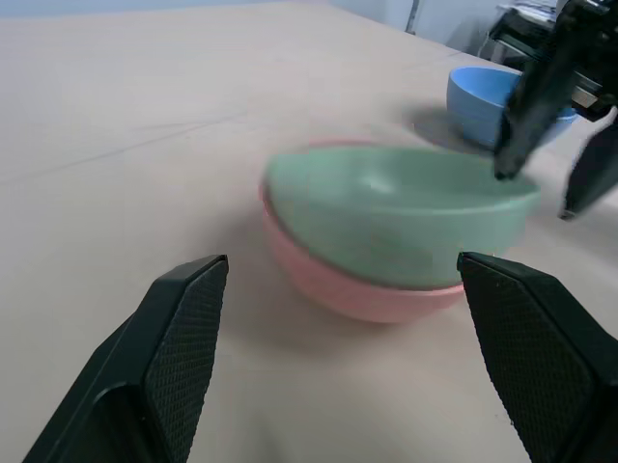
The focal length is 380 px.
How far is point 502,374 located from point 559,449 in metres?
0.018

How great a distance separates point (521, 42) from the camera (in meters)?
0.206

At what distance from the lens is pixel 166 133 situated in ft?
1.167

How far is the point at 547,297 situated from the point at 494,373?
0.022 meters

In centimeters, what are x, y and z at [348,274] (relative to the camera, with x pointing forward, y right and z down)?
(16.7, 1.7, 1.8)

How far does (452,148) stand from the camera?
41.2cm

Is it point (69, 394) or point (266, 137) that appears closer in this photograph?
point (69, 394)

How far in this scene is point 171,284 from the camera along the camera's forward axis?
75 millimetres

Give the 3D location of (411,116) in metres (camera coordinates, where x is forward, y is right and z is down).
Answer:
(0.469, 0.127, -0.144)

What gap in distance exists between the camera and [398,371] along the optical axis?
0.191 metres

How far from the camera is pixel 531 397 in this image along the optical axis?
0.068m

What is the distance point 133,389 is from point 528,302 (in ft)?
0.228

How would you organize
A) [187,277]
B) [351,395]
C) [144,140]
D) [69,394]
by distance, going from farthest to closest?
[144,140]
[351,395]
[187,277]
[69,394]

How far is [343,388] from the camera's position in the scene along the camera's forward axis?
0.598ft

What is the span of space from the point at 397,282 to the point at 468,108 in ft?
1.021

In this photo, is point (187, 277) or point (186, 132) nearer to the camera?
point (187, 277)

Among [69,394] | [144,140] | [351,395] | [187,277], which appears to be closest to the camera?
[69,394]

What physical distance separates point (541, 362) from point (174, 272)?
0.242ft

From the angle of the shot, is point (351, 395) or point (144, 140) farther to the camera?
point (144, 140)

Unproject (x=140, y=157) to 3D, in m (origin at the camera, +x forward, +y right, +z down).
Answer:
(0.319, -0.142, -0.063)

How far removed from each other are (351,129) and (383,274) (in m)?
0.287

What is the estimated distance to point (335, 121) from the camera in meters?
0.428

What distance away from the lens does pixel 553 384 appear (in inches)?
2.48
